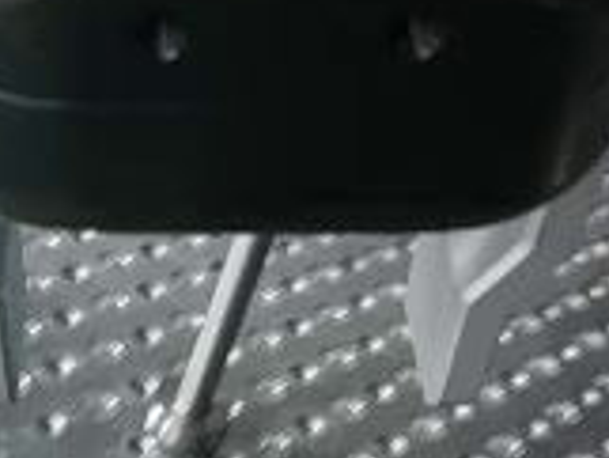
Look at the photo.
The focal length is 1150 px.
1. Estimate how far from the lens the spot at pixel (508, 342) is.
The camera is 33.2 centimeters from the spot at pixel (508, 342).
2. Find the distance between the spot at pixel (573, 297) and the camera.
Estimated at 36.9 centimeters.
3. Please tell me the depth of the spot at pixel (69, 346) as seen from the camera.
Estimated at 26.5 centimeters.
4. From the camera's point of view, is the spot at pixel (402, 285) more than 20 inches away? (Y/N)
N
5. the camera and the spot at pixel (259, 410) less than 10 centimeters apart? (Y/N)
N
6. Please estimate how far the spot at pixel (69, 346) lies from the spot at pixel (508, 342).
It comes to 13.0 centimeters.
